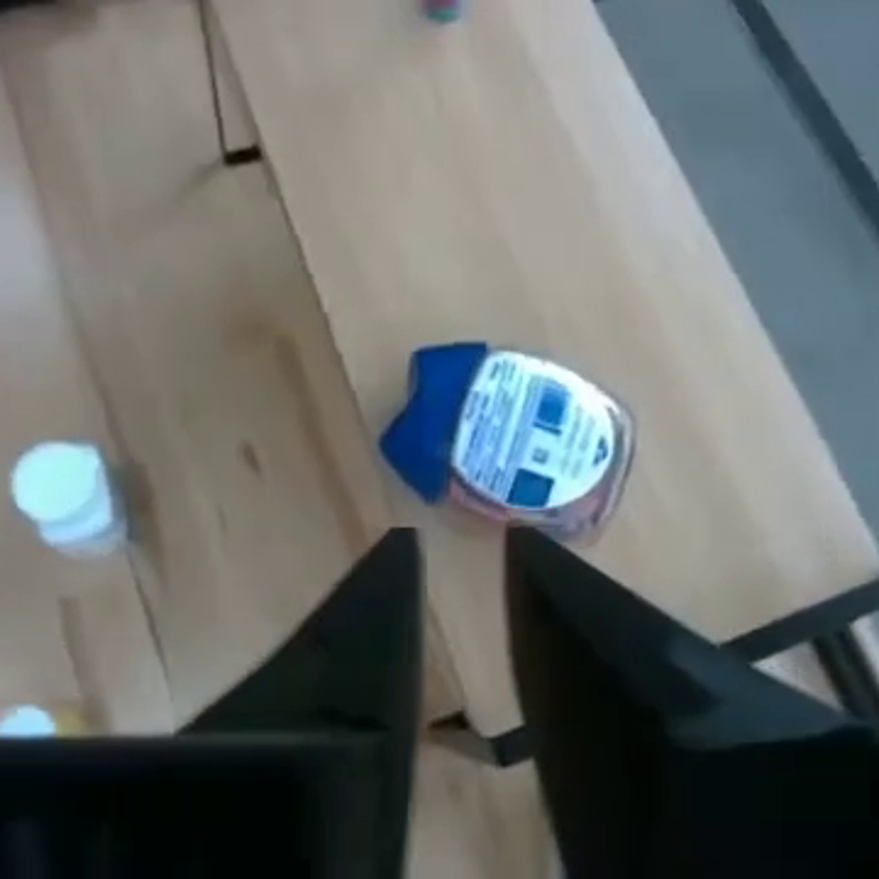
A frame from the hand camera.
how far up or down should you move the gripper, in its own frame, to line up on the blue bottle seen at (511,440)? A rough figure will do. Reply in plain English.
It's 6 centimetres down in the gripper's frame.
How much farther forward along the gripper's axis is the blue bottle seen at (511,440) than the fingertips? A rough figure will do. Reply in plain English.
Looks like 19 centimetres.
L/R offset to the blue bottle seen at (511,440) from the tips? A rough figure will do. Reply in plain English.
Close to 3 centimetres right.
